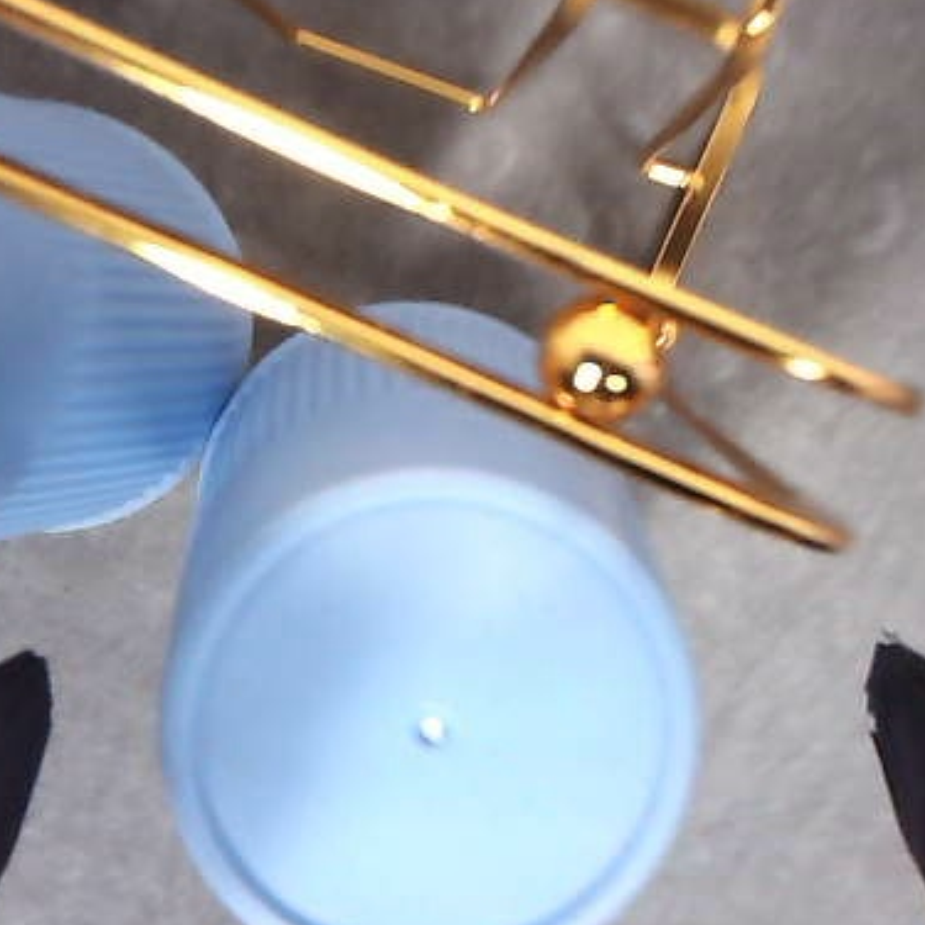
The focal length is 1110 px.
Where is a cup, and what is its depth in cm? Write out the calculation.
Position in the image: (430, 694)
Edges: (176, 632), (696, 724)
Size in the image = sqrt((696 - 176)**2 + (724 - 632)**2) = 528 px
Physical size ~ 5.4 cm
Distance = focal length * physical size / size in the image = 1110 * 5.4 / 528 = 11.4 cm
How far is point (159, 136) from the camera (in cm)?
24.8
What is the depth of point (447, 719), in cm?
11.6
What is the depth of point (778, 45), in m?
0.237
